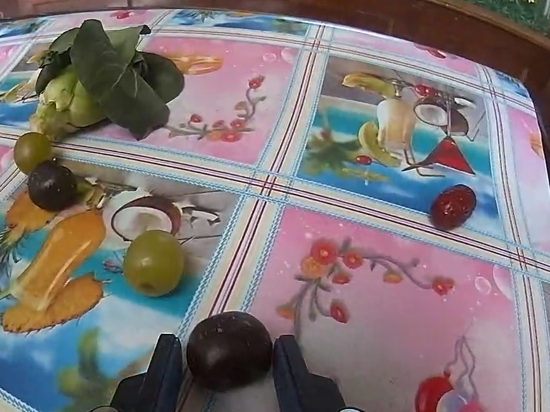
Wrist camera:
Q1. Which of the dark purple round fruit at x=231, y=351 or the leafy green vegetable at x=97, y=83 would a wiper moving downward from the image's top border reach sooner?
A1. the leafy green vegetable

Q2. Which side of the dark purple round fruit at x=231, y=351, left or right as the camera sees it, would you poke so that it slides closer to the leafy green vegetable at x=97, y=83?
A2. right

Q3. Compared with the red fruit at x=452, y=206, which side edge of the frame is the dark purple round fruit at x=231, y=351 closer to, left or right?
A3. left

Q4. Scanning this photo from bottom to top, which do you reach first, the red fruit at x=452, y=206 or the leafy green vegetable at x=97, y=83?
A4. the red fruit

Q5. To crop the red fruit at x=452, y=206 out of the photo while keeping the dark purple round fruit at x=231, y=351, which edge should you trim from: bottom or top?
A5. top

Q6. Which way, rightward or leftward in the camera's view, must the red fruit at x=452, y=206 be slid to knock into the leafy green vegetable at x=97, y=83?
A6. leftward

